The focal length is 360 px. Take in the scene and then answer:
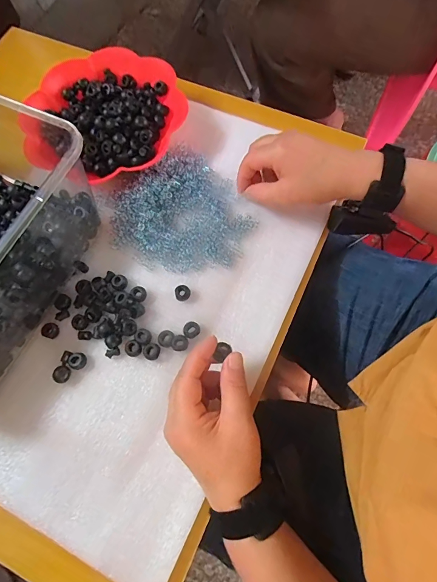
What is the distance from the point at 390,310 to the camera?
416 mm

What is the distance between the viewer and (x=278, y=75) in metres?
0.732

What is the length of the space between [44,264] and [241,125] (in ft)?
1.003

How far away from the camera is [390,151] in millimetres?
368

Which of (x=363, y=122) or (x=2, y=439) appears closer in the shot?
(x=2, y=439)

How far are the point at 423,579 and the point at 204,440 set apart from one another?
157mm

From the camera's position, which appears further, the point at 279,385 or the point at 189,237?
the point at 279,385

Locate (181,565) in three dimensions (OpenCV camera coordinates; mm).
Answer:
(-34, 247, 323)

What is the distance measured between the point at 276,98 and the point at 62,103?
0.513 meters

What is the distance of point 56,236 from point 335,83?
103.0 centimetres

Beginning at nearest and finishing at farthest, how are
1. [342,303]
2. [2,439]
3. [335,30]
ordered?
[2,439] < [342,303] < [335,30]

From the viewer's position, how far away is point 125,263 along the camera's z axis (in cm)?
41.5

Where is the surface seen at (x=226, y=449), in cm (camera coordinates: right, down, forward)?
(0.6, 12.5, 28.3)

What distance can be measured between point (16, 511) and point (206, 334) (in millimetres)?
245

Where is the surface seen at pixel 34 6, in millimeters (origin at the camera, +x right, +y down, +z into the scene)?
(-611, -943, 1189)

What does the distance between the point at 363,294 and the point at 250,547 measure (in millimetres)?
288

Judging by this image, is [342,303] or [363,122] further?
[363,122]

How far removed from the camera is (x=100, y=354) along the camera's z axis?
1.263 feet

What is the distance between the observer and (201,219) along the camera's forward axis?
0.424 metres

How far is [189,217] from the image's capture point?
42.6 cm

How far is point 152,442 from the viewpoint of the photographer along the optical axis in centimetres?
35.3

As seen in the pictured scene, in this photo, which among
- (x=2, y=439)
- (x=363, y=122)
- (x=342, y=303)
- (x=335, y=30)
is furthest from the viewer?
(x=363, y=122)

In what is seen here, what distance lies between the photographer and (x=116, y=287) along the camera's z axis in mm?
400
